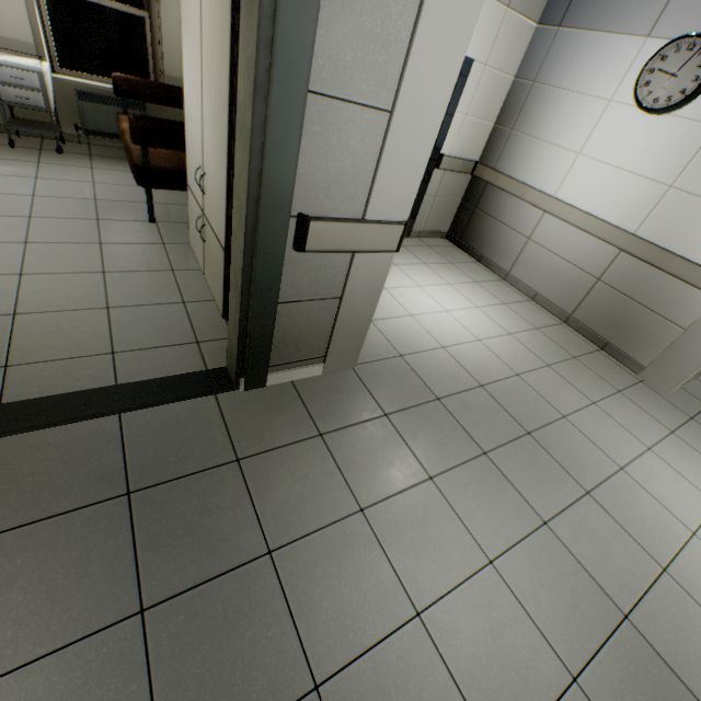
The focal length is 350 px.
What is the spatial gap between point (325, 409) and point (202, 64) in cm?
219

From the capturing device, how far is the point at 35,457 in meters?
1.64

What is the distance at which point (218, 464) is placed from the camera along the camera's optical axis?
6.01ft

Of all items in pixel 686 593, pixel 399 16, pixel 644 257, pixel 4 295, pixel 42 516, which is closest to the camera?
pixel 399 16

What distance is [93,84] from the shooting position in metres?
4.48

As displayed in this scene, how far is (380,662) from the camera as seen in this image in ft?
4.54

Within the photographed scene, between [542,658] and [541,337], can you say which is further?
[541,337]

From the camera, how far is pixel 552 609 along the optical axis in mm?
1697

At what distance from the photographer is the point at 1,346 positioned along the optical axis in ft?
6.73

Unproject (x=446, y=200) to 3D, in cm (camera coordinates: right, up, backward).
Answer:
(141, 220, -517)

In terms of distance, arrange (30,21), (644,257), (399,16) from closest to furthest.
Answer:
(399,16) < (644,257) < (30,21)

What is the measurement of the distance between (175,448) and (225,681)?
3.32 feet

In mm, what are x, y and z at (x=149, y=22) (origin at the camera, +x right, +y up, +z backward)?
(-2585, 4219, -4508)

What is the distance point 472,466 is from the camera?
7.37ft

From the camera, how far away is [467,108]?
434 cm

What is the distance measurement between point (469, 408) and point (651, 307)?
2.49 meters

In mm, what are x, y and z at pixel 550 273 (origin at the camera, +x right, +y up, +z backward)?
(2482, 959, -4352)

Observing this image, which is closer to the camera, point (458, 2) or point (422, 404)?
point (458, 2)

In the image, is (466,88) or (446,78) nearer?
(446,78)

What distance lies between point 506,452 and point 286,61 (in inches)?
96.5

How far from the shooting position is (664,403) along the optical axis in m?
3.43

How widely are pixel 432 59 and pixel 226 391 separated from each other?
78.6 inches

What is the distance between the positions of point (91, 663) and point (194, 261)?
9.44 feet
